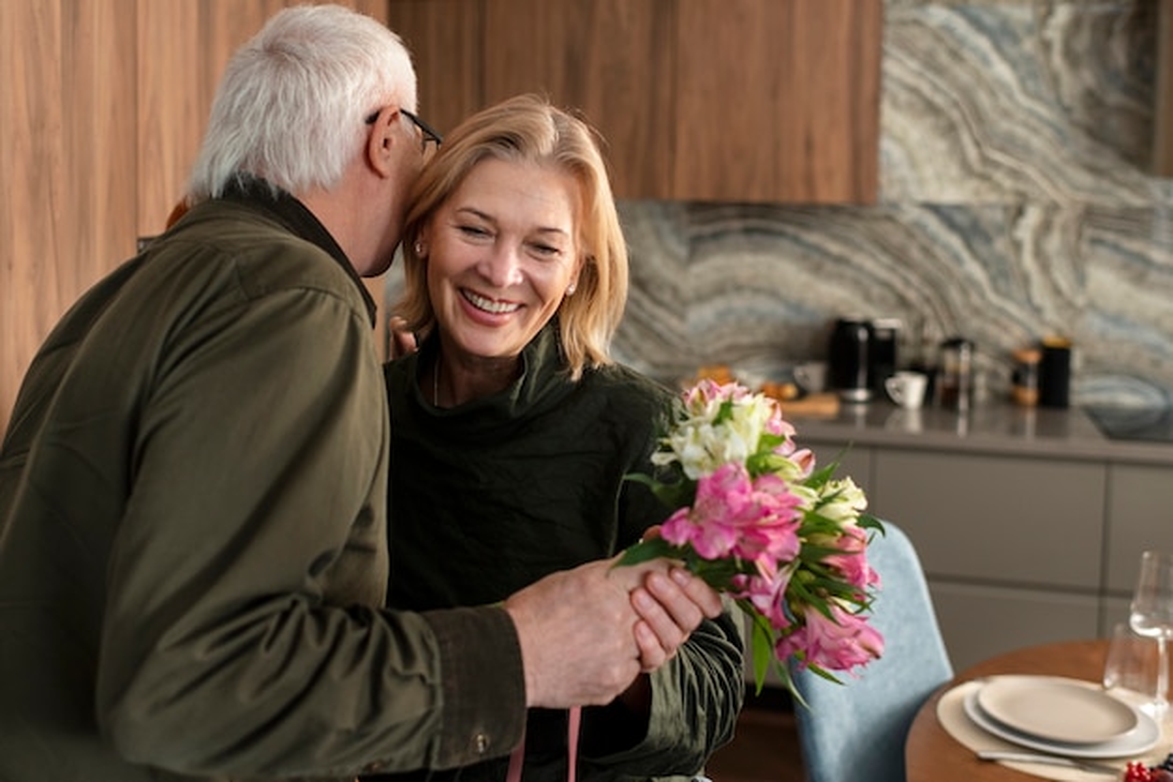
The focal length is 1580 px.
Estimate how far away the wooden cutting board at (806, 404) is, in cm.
473.8
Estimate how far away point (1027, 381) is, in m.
4.910
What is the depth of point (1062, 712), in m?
2.457
